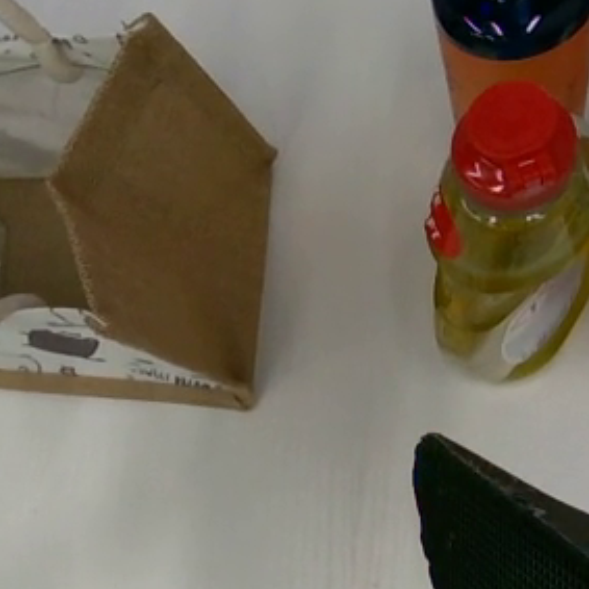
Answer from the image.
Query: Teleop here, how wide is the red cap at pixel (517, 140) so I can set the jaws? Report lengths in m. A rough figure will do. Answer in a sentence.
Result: The red cap at pixel (517, 140) has a width of 0.03 m.
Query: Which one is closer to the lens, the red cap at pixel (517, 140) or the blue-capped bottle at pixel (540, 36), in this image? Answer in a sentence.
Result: Comparing the red cap at pixel (517, 140) and the blue-capped bottle at pixel (540, 36), the smaller distance from the camera belongs to the red cap.
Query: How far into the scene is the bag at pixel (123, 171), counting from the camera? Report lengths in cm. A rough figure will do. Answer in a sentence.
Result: The camera sees the bag at pixel (123, 171) at a depth of 33 cm.
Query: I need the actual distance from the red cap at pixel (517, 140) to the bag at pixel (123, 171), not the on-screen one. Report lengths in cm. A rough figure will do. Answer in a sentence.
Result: The 3D distance between the red cap at pixel (517, 140) and the bag at pixel (123, 171) comes to 17 cm.
